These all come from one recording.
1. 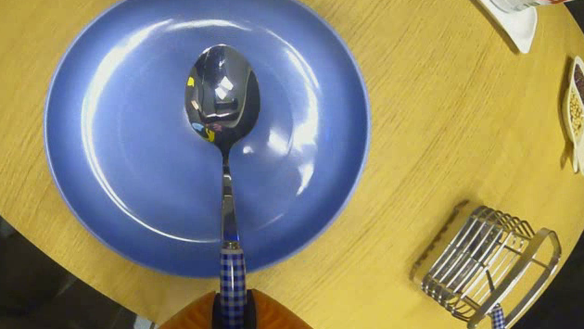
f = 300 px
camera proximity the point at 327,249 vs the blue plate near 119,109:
the blue plate near 119,109
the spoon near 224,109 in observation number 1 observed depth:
154 millimeters
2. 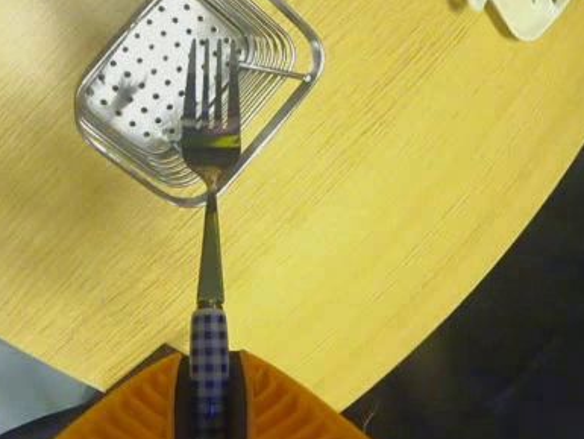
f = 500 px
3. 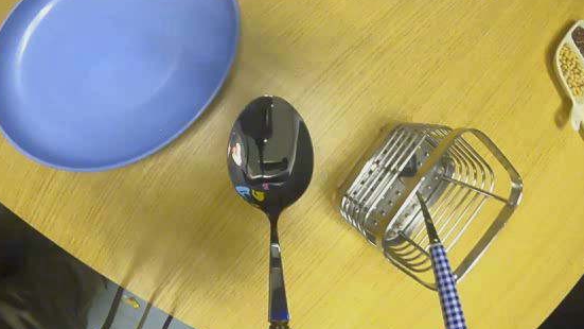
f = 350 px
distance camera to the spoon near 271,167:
164 millimeters
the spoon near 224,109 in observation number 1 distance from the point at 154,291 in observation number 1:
171 millimeters
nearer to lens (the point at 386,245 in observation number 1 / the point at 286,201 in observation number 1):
the point at 286,201 in observation number 1
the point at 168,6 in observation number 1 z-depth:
157 millimeters
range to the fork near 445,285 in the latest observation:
184 millimeters
